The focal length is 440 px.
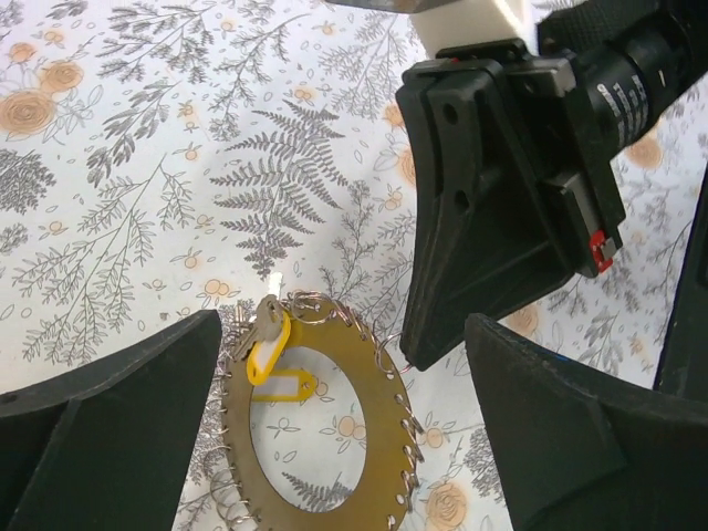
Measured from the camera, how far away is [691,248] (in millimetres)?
378

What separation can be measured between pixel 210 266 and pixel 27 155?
160mm

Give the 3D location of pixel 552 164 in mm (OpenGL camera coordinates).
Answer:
(77, 39, -161)

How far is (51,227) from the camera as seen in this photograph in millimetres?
300

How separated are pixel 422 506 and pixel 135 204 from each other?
0.29 m

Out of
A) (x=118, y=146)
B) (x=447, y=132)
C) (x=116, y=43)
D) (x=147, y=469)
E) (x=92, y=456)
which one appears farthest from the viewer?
(x=116, y=43)

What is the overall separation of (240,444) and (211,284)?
0.355 feet

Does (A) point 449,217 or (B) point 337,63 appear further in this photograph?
(B) point 337,63

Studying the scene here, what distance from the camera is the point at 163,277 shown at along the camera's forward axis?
0.987 ft

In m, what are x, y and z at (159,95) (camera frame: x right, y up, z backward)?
(-0.150, 0.140, -0.347)

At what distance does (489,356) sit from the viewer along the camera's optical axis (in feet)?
0.41

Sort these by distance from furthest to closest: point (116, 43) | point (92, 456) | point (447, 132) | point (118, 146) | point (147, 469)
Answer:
point (116, 43), point (118, 146), point (447, 132), point (147, 469), point (92, 456)

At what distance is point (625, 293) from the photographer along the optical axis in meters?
0.35

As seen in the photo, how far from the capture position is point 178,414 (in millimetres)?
115

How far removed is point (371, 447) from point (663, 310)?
295 mm

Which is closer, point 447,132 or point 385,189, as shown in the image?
point 447,132

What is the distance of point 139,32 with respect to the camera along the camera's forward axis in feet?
1.19

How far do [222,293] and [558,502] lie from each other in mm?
255

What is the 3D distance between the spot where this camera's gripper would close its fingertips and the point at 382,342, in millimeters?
163

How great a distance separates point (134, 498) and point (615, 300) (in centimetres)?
37.0

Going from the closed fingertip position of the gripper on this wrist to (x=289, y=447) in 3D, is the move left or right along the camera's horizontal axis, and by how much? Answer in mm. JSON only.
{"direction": "left", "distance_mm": 35}

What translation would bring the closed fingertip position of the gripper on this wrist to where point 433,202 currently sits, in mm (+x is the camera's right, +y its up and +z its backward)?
(38, 46, -33)

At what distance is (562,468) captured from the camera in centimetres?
8.3

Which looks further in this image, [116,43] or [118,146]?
[116,43]

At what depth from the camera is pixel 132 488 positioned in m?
0.09

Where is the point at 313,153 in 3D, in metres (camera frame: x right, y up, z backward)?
(-0.026, 0.094, -0.351)

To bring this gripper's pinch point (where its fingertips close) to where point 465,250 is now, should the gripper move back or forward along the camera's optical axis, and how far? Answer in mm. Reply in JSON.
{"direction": "forward", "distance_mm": 24}
